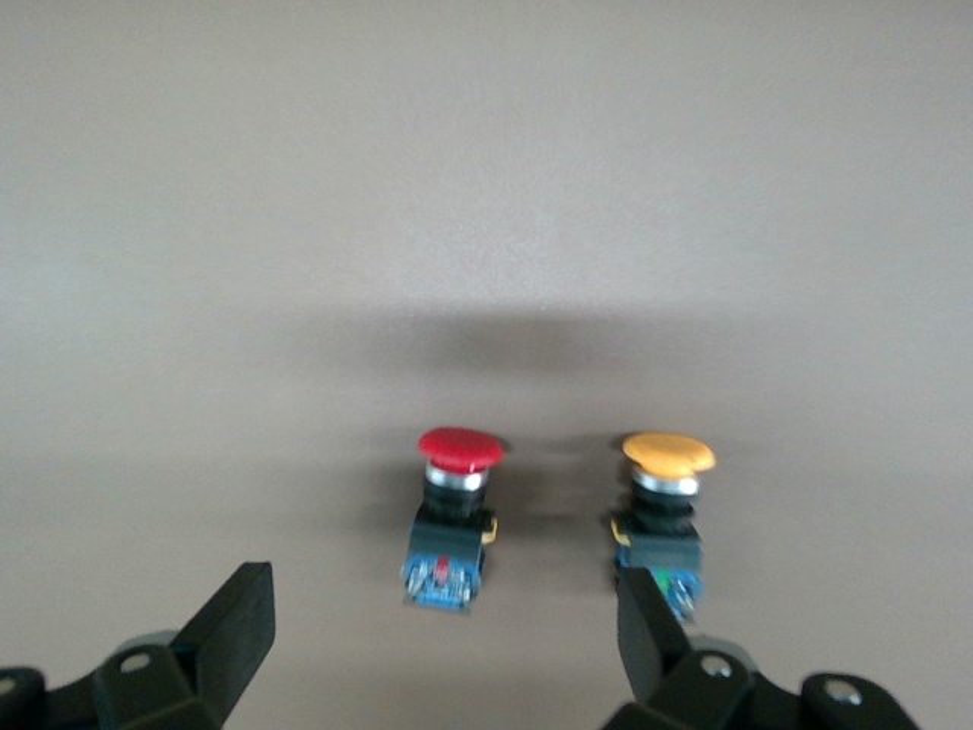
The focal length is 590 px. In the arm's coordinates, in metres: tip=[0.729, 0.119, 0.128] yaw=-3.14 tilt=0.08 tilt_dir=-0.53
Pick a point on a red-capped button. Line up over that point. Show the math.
Red-capped button: at (458, 510)
Going straight down, the gripper lands at: (478, 485)
Error right in the image ≈ -0.009 m
Error up in the image ≈ -0.012 m
Image right, in the arm's axes = (cos(yaw), sin(yaw)) = (cos(-3.14), sin(-3.14)) = (-1.000, -0.002)
Image up, in the arm's axes = (-sin(yaw), cos(yaw)) = (0.002, -1.000)
Move = error right × image right + error up × image up = -0.009 × (-1.000, -0.002) + (-0.012) × (0.002, -1.000) = (0.009, 0.012) m
Goal = tip + move = (0.729, 0.119) + (0.009, 0.012) = (0.738, 0.131) m
Distance to move = √(0.009² + 0.012²) = 0.015 m
Lined up to begin with (within 0.02 m)? 0.015 < 0.02, so yes
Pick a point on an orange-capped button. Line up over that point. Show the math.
Orange-capped button: at (665, 501)
Going straight down, the gripper lands at: (478, 485)
Error right in the image ≈ 0.083 m
Error up in the image ≈ -0.007 m
Image right, in the arm's axes = (cos(yaw), sin(yaw)) = (cos(-3.14), sin(-3.14)) = (-1.000, -0.002)
Image up, in the arm's axes = (-sin(yaw), cos(yaw)) = (0.002, -1.000)
Move = error right × image right + error up × image up = 0.083 × (-1.000, -0.002) + (-0.007) × (0.002, -1.000) = (-0.083, 0.007) m
Goal = tip + move = (0.729, 0.119) + (-0.083, 0.007) = (0.646, 0.126) m
Distance to move = √((-0.083)² + 0.007²) = 0.083 m
Lined up to begin with (within 0.02 m)? 0.083 ≥ 0.02, so no
